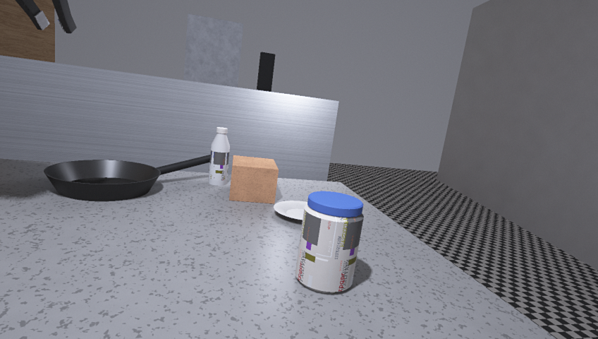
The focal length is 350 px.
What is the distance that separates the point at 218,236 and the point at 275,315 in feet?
0.83

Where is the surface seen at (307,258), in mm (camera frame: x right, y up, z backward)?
(13, -128, -510)

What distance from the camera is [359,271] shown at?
0.59 meters

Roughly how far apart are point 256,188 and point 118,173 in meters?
0.38

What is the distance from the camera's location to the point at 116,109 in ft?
3.85

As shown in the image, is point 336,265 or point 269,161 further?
point 269,161

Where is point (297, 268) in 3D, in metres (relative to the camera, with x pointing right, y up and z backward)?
(-0.002, -0.149, -0.532)

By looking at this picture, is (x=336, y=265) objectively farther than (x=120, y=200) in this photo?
No

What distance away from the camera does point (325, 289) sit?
1.659 ft

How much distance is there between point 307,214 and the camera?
1.675ft

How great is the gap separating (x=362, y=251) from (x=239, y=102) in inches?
30.91

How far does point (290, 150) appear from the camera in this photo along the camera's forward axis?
1.35 m

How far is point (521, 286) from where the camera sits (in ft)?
7.16

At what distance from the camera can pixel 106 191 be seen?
2.435ft

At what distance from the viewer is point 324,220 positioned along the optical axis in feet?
1.60

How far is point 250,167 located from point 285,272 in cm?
36.6

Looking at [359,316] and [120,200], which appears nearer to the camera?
[359,316]

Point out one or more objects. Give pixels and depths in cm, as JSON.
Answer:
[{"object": "box", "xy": [253, 179], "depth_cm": 87.7}, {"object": "jar", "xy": [329, 241], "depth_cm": 49.2}, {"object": "pan", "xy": [110, 175], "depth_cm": 92.6}, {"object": "bottle", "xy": [219, 158], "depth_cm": 98.3}]
